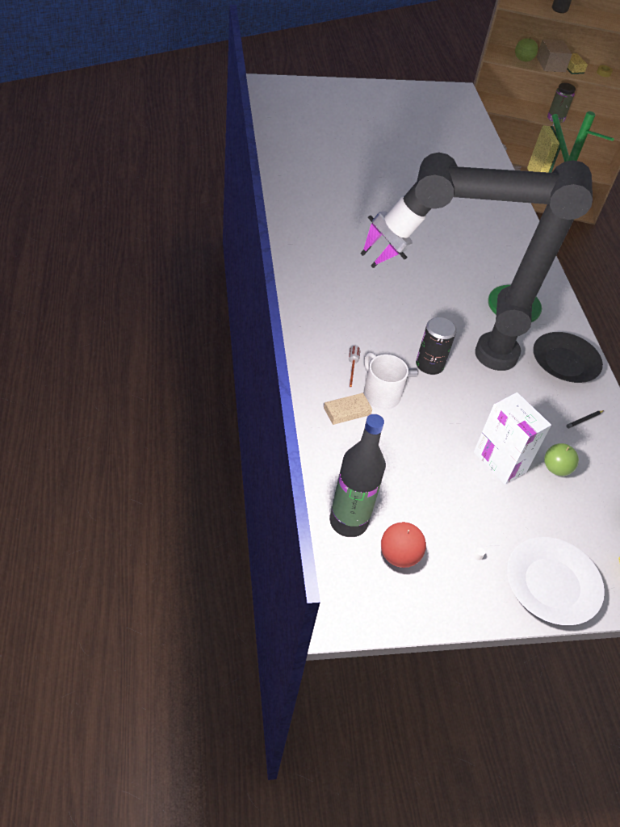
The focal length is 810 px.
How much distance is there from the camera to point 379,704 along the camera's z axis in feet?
6.624

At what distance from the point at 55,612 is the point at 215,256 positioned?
149.6cm

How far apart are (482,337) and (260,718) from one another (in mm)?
1055

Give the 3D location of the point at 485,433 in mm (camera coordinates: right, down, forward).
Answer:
(354, 40, 1635)

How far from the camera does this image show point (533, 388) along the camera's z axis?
6.012 feet

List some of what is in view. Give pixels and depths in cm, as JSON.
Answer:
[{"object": "bottle", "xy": [359, 481], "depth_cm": 139.2}]

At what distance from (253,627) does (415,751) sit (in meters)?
0.503

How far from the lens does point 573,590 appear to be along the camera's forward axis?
150.2 centimetres

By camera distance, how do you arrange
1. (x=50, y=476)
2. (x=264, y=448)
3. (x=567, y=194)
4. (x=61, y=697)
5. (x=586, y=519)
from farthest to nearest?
1. (x=50, y=476)
2. (x=61, y=697)
3. (x=264, y=448)
4. (x=586, y=519)
5. (x=567, y=194)

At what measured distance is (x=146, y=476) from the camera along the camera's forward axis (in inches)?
93.82

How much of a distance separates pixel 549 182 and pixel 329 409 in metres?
0.616

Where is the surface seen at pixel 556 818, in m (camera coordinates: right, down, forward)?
(0.574, 0.943, 1.890)

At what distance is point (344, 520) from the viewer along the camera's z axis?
149.2 centimetres

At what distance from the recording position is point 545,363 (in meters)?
1.880

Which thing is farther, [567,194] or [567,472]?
[567,472]

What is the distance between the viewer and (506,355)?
6.043 feet

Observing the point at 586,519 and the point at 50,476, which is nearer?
the point at 586,519

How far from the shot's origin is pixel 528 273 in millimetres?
1667
